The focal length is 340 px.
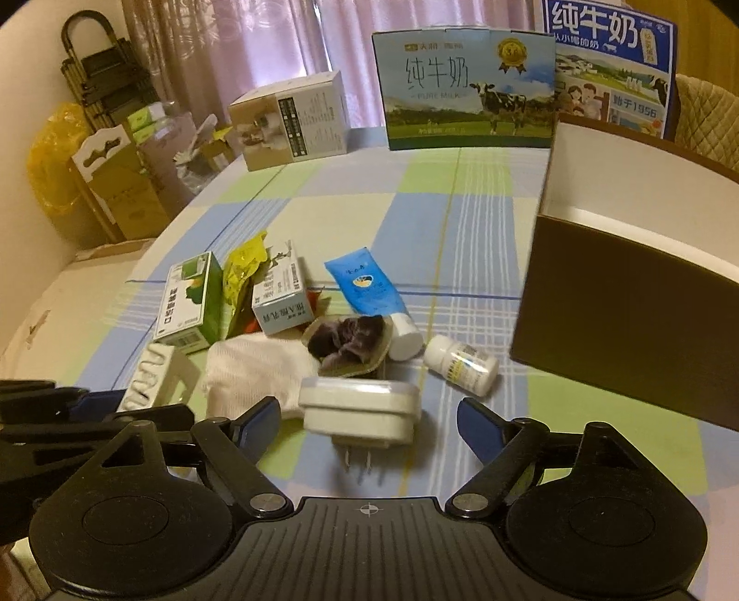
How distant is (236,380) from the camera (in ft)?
0.658

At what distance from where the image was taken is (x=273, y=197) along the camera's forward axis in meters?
0.468

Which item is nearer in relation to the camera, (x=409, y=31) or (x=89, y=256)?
(x=409, y=31)

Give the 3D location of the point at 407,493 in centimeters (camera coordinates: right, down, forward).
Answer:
(2.3, 10.3, 18.8)

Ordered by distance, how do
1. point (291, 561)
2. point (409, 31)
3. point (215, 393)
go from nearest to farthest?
point (291, 561) → point (215, 393) → point (409, 31)

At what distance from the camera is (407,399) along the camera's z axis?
167 mm

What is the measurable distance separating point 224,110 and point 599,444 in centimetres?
186.2

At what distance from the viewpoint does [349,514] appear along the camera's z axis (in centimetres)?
5.5

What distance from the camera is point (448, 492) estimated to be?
0.184m

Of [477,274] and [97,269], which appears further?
[97,269]

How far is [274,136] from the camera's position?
505mm

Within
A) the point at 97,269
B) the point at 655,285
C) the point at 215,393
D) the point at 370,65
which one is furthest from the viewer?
the point at 370,65

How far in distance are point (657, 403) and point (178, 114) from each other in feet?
5.394

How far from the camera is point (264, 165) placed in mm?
546

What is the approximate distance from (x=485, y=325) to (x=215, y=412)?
0.206 m

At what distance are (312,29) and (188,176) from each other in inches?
31.96

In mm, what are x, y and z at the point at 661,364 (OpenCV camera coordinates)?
(186, 27, 161)

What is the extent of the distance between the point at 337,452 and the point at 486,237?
0.255 m

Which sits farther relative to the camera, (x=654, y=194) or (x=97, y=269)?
(x=97, y=269)

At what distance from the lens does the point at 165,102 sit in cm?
104.7

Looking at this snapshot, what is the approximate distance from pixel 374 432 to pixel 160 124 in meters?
1.472

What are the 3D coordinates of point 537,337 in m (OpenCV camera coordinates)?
(0.110, 0.011, 0.209)

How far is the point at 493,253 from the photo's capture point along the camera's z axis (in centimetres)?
31.9
